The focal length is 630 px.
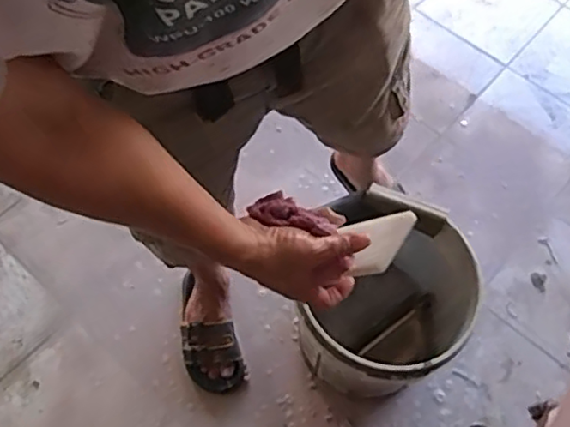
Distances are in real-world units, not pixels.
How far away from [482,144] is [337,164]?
40.7 centimetres

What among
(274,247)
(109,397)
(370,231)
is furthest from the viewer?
(109,397)

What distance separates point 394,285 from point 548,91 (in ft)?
2.398

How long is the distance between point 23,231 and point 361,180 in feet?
2.391

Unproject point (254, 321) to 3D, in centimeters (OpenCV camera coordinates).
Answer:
(-6.3, 22.1, 128.0)

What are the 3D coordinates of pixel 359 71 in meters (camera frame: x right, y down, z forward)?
(0.082, -0.158, 0.695)

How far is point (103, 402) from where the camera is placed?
1.183 m

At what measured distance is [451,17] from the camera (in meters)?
1.682

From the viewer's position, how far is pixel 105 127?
1.478ft

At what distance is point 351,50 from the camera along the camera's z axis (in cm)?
65.9

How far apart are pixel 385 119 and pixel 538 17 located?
1070 millimetres

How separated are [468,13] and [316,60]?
1186 mm

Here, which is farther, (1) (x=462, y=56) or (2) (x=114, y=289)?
(1) (x=462, y=56)

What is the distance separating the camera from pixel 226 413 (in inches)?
47.08

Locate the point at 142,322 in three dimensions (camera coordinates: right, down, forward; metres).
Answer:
(-0.287, 0.220, 1.252)

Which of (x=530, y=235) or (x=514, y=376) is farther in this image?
(x=530, y=235)

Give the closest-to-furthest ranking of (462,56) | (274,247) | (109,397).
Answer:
(274,247) → (109,397) → (462,56)

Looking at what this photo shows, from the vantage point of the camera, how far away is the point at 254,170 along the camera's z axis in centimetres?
142.3

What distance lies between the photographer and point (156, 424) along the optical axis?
3.824 ft

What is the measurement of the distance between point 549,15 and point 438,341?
1.032 metres

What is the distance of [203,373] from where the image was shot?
121.6cm

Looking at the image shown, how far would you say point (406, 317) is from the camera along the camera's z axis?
46.26 inches

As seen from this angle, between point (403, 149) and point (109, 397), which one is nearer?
point (109, 397)
